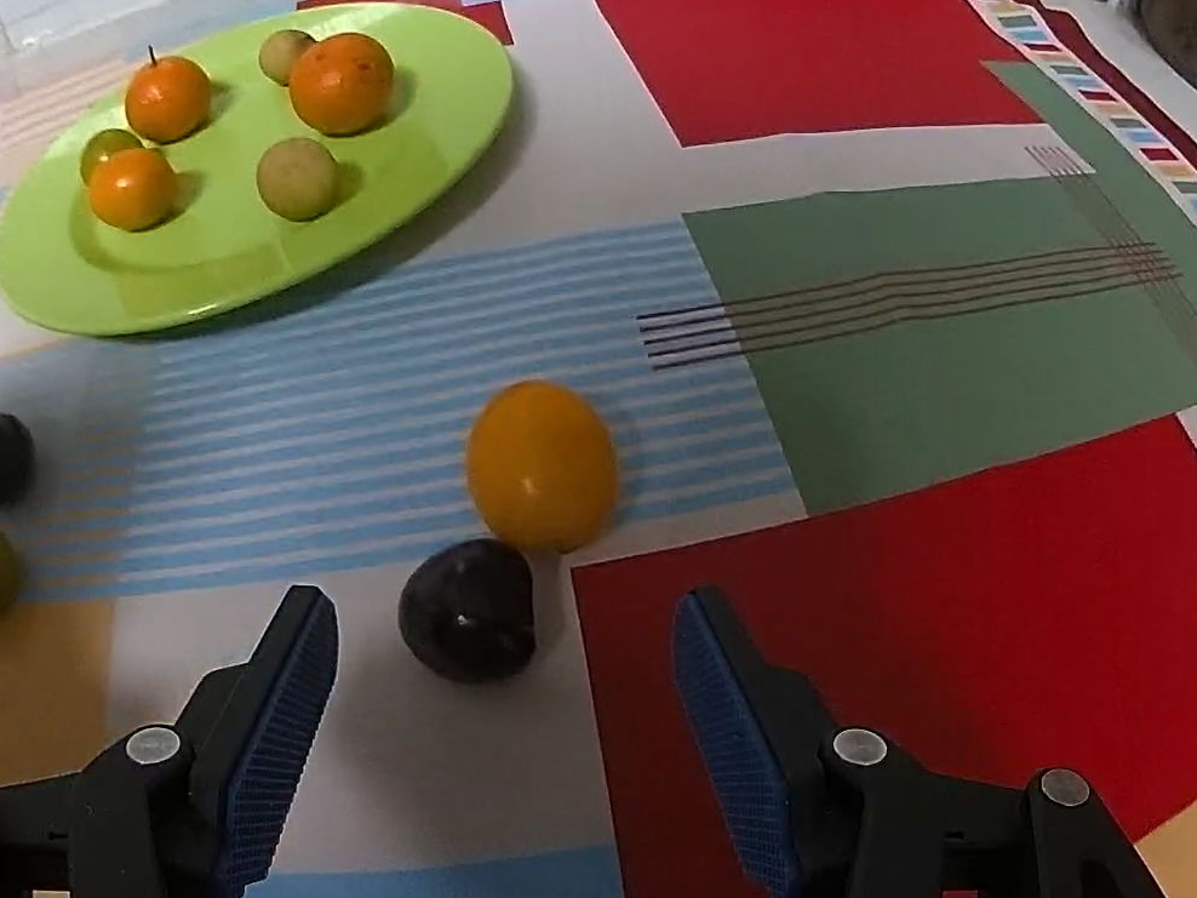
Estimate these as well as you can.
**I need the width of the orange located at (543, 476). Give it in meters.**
0.030 meters

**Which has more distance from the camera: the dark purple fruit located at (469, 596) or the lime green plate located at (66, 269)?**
the lime green plate

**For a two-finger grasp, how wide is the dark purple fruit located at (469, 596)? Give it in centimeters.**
2.5 centimeters

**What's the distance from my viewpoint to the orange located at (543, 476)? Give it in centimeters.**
14.3 centimeters

